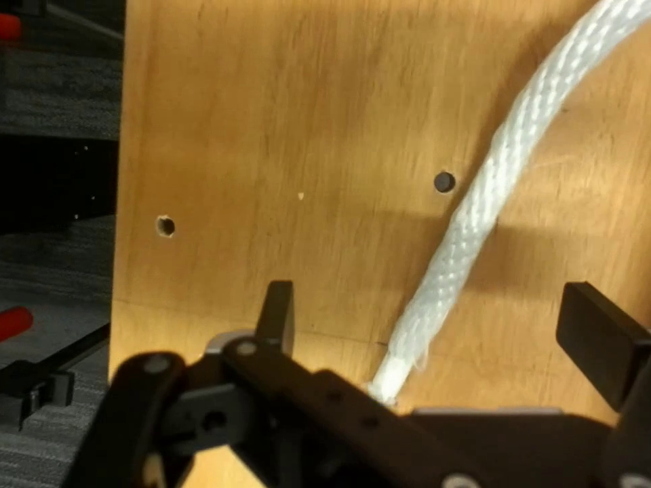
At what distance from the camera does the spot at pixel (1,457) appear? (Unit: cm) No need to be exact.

122 centimetres

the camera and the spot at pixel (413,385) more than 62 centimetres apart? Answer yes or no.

no

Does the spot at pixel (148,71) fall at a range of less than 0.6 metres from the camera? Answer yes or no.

yes

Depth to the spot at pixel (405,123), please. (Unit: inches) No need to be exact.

9 inches

